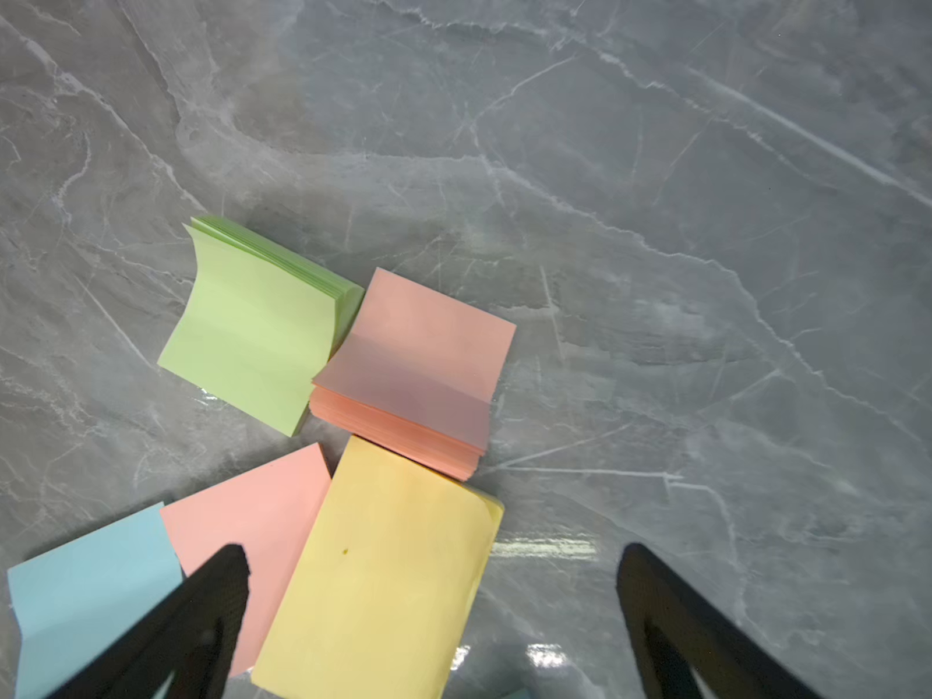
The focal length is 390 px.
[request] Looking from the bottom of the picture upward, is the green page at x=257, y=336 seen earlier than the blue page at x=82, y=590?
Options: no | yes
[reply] no
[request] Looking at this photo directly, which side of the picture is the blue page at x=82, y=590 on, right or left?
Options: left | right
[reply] left
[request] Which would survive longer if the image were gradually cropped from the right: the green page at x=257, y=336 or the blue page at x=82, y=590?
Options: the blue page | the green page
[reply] the blue page
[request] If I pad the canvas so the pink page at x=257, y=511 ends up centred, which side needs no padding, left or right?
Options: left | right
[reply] right
